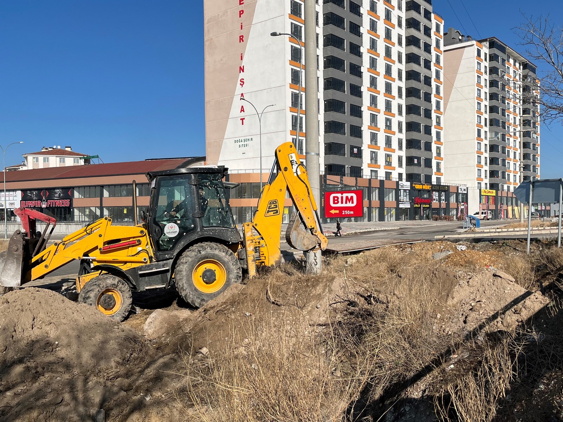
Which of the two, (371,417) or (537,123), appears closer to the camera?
(371,417)

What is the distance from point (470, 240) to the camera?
16484 millimetres

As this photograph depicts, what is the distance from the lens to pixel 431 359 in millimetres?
5094

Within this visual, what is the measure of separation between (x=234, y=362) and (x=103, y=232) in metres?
5.46

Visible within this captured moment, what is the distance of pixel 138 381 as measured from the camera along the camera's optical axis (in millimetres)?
5559

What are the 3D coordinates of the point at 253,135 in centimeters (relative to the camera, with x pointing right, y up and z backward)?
(-338, 908, -5572)

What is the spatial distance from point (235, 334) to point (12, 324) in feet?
10.0

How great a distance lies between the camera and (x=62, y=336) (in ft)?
21.1

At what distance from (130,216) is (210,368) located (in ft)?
190

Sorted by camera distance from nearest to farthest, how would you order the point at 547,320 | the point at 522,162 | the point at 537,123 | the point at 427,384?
the point at 427,384
the point at 547,320
the point at 537,123
the point at 522,162

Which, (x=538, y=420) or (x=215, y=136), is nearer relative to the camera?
(x=538, y=420)

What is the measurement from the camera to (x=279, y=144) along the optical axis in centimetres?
5309

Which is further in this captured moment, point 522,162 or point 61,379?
point 522,162

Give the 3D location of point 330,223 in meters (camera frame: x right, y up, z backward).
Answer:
(5.62, -1.47, -52.75)

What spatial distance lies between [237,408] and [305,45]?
9511 millimetres

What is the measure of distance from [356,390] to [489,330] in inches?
94.5

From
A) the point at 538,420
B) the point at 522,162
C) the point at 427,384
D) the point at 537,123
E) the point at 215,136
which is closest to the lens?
the point at 538,420

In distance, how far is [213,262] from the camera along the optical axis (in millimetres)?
9016

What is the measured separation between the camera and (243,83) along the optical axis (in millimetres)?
56219

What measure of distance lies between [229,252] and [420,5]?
7640cm

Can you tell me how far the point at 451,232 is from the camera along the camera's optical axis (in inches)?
1275

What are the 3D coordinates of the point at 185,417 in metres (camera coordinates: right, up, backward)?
(-0.92, -1.98, -4.40)

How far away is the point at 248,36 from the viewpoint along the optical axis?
182 feet
